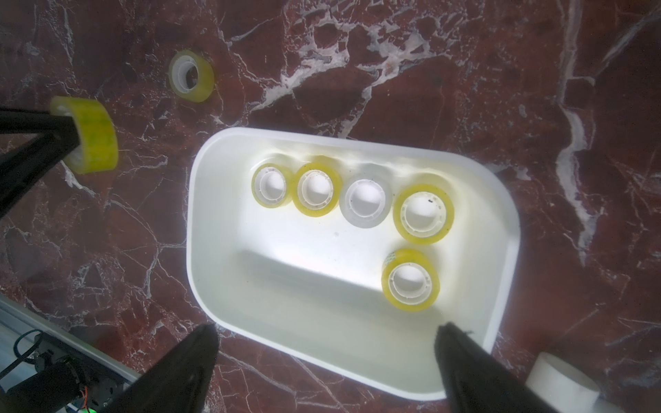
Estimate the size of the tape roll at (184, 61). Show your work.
Physical size ~ 4.6 cm
Edges: (179, 96), (202, 58)
Apparent size = sqrt((202 - 179)**2 + (96 - 58)**2) = 44 px
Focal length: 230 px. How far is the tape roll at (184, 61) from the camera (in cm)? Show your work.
Depth = focal length * physical size / apparent size = 230 * 4.6 / 44 = 24.0 cm
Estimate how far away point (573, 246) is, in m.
0.184
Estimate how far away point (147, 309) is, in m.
0.331
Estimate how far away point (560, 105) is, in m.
0.177
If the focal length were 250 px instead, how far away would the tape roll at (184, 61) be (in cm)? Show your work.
Depth = focal length * physical size / apparent size = 250 * 4.6 / 44 = 26.1 cm
